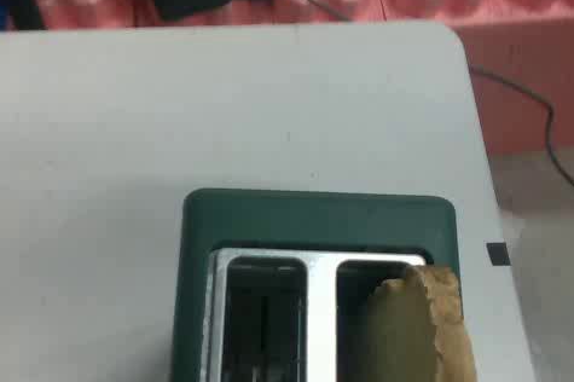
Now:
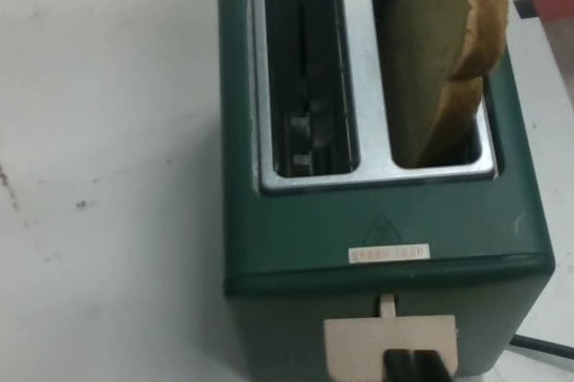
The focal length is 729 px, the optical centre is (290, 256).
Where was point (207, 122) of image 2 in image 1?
[157, 343]
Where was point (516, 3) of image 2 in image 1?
[488, 246]
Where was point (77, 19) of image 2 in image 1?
[35, 202]
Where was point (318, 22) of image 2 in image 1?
[282, 312]
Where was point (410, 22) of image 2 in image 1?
[374, 374]
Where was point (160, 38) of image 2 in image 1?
[120, 235]
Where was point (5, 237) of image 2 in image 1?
out of view
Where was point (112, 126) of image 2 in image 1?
[56, 335]
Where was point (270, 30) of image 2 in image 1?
[226, 361]
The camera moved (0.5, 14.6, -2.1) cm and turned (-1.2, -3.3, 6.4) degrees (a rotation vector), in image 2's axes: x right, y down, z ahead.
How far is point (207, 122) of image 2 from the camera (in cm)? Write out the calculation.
In image 1: (157, 343)
Lens distortion: small
With the camera's turn undone = (157, 343) rotated by (1.2, 3.3, -6.4) degrees = (210, 339)
Disparity in y = 339 − 122 = 217 px
Pixels from centre = 339 − 256 = 83 px
Depth = (focal length × move down − pixels from centre × move ahead) ÷ disparity = (729 × 14.6 − 83 × (-2.1)) ÷ 217 = (10643.4 − (-174.3)) ÷ 217 = 10817.7 ÷ 217 = 49.9 cm
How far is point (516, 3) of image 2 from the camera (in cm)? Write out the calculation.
In image 1: (488, 246)
Lens distortion: small
With the camera's turn undone = (488, 246) rotated by (1.2, 3.3, -6.4) degrees = (531, 206)
Disparity in y = 206 − 3 = 203 px
Pixels from centre = 206 − 256 = -50 px
Depth = (focal length × move down − pixels from centre × move ahead) ÷ disparity = (729 × 14.6 − (-50) × (-2.1)) ÷ 203 = (10643.4 − 105) ÷ 203 = 10538.4 ÷ 203 = 51.9 cm
